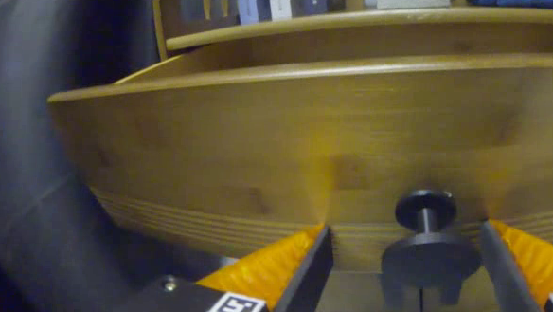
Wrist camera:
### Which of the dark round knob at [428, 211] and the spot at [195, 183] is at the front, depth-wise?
the dark round knob at [428, 211]

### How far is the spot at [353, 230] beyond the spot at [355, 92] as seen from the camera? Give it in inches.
approximately 1.6 in

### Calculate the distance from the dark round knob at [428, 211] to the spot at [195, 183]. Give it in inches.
approximately 5.0 in

